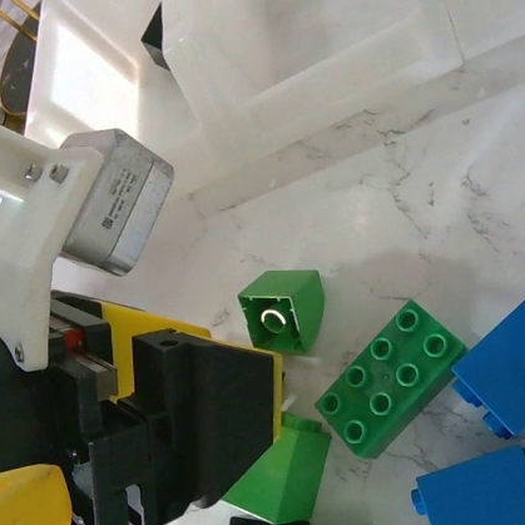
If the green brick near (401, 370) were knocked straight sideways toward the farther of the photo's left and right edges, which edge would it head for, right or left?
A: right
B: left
B
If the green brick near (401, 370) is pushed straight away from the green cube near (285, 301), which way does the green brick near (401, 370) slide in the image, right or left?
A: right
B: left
A
